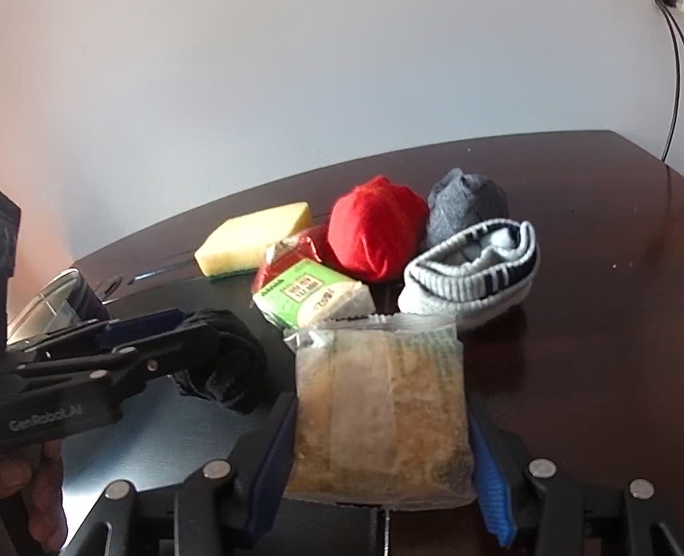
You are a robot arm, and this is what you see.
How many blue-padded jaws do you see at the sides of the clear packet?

Two jaws.

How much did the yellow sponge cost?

I can't tell the sponge's price from a photo.

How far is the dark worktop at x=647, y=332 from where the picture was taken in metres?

0.14

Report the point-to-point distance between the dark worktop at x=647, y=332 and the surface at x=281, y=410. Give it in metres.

0.18

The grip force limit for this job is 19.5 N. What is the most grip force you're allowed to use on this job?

The grip force limit is 19.5 N.

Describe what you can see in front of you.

A clear packet with tan contents is held by a gripper over a dark table, with a sponge, a red packet with a green label and several bundled fabric items behind it.

